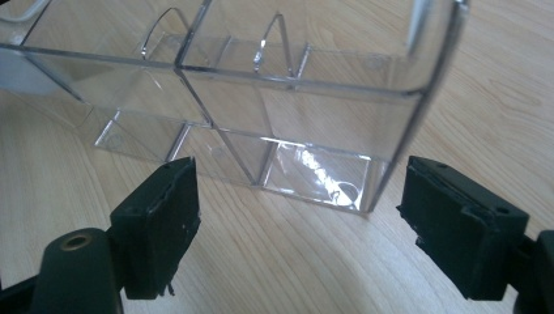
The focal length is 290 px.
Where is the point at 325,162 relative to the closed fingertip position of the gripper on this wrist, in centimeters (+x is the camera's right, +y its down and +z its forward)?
(2.7, -0.2, 9.5)

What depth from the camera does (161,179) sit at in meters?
0.08

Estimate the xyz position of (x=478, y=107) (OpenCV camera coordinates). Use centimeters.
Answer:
(14.9, -3.6, 20.8)

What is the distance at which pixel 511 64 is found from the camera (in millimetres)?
221

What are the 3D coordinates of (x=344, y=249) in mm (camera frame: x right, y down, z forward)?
(42, 58, 178)

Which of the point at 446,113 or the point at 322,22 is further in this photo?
the point at 322,22

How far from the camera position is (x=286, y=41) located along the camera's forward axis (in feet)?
0.90

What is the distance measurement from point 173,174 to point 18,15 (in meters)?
0.47

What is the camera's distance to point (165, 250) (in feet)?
0.24

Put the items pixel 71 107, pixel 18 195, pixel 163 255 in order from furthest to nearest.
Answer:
pixel 71 107
pixel 18 195
pixel 163 255

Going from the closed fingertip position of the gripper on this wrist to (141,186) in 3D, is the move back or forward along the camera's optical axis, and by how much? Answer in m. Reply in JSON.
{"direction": "back", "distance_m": 0.036}

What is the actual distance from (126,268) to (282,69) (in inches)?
8.67

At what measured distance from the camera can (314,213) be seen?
0.19 m

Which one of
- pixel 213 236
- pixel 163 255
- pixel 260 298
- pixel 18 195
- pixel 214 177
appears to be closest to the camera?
pixel 163 255

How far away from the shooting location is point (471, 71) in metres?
0.22

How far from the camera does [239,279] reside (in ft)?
0.59

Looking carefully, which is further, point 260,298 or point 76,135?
point 76,135

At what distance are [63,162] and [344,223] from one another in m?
0.24

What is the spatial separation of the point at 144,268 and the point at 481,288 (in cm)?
8.0

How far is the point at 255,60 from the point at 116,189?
161 millimetres

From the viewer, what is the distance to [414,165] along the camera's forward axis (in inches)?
3.48

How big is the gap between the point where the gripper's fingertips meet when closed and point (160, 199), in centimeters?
5.6

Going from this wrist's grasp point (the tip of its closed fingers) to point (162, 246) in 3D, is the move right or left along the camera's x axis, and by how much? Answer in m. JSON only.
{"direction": "left", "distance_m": 0.038}

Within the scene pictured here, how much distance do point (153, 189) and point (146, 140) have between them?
0.19 metres

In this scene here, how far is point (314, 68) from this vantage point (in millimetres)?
251

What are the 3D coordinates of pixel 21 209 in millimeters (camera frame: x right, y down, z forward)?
(-210, 44, 233)

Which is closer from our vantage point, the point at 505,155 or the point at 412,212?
the point at 412,212
